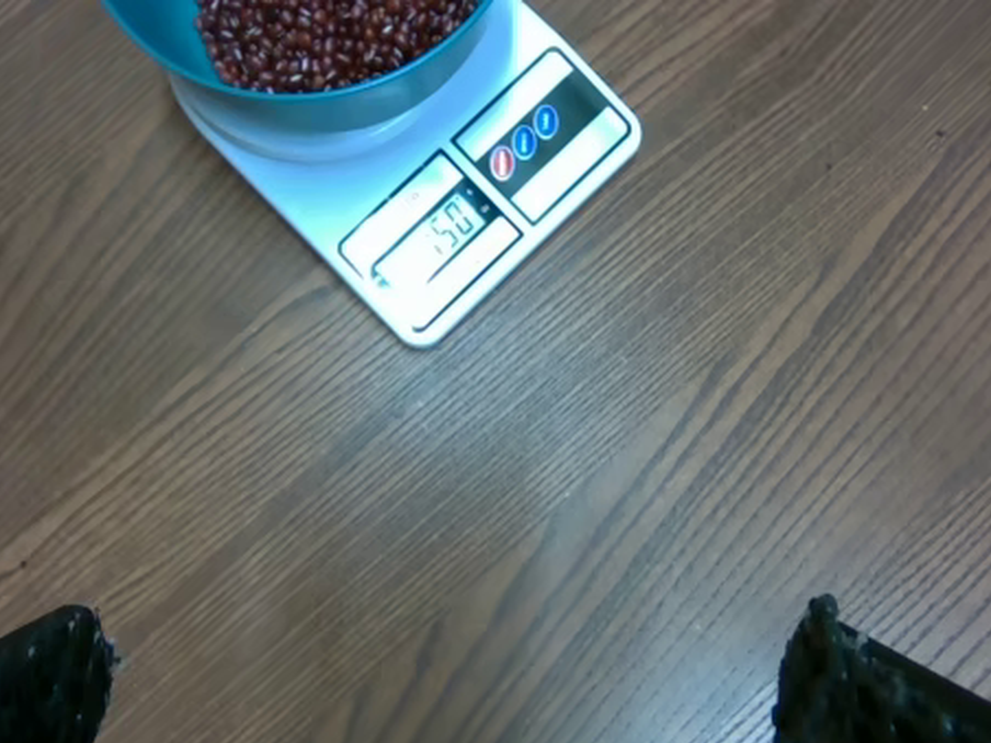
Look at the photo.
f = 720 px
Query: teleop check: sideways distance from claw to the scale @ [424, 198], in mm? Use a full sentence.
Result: Lining my fingers up with the scale @ [424, 198] takes a sideways move of 14 millimetres left.
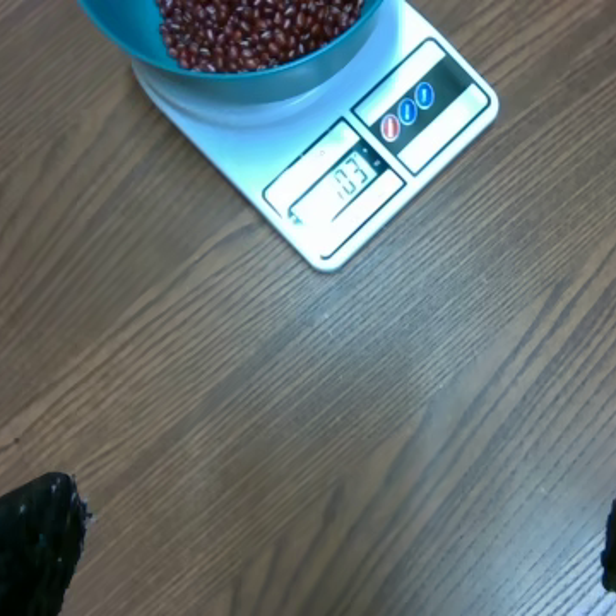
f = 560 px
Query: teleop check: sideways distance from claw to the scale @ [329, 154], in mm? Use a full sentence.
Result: Lining my fingers up with the scale @ [329, 154] takes a sideways move of 14 millimetres left.
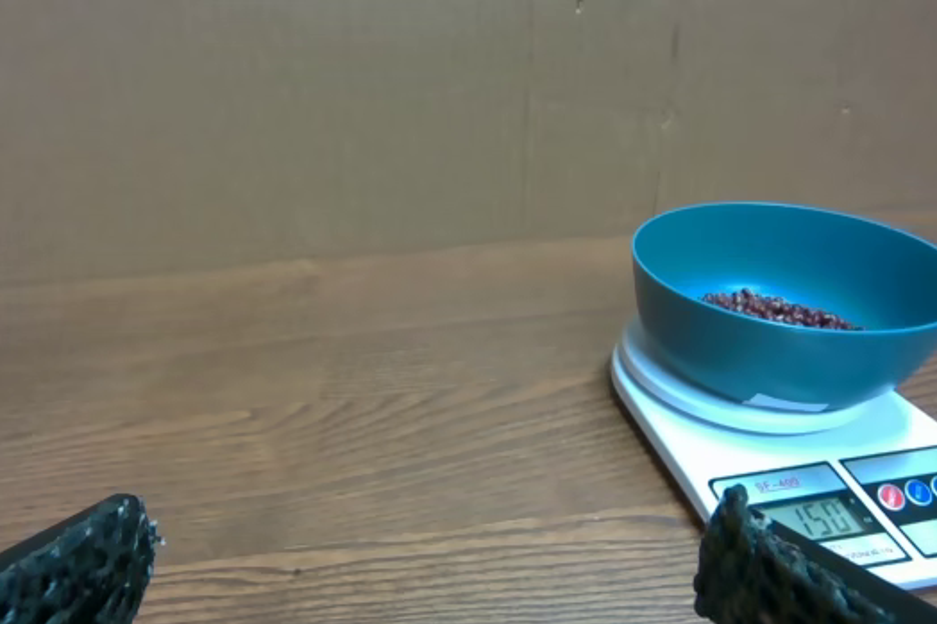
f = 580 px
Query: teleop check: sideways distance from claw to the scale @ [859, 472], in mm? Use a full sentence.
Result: Lining my fingers up with the scale @ [859, 472] takes a sideways move of 217 millimetres right.
